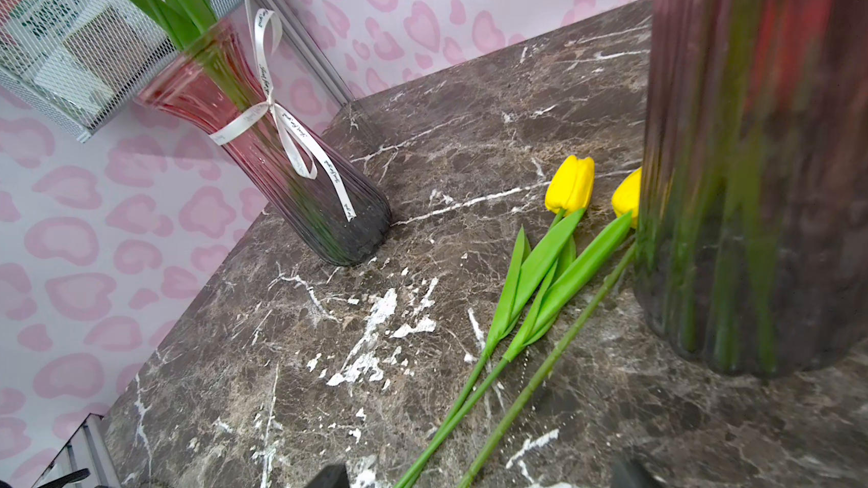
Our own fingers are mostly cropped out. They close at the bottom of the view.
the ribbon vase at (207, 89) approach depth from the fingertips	24.3 cm.
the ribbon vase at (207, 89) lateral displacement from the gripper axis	Left by 21.3 cm.
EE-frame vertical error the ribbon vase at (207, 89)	Up by 9.9 cm.
